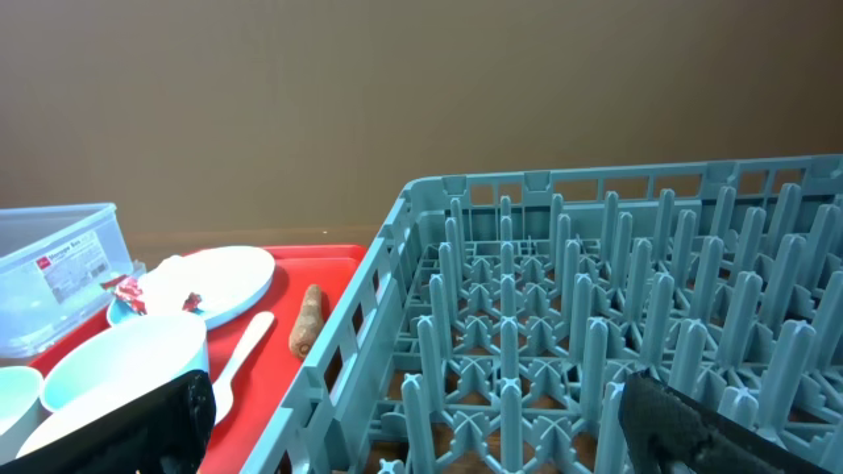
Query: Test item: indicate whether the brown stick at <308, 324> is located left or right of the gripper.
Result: left
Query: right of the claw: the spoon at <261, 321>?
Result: No
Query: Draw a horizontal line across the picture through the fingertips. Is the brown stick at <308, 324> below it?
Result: No
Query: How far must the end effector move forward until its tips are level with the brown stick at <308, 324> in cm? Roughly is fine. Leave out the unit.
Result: 25
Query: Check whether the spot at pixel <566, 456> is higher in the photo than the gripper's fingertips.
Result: No
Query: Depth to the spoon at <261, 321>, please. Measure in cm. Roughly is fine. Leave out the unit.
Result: 44
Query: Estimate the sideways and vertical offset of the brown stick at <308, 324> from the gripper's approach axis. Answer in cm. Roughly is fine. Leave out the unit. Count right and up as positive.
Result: (-10, -16)
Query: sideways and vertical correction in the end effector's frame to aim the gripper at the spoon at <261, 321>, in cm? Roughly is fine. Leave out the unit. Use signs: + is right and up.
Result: (-16, -19)
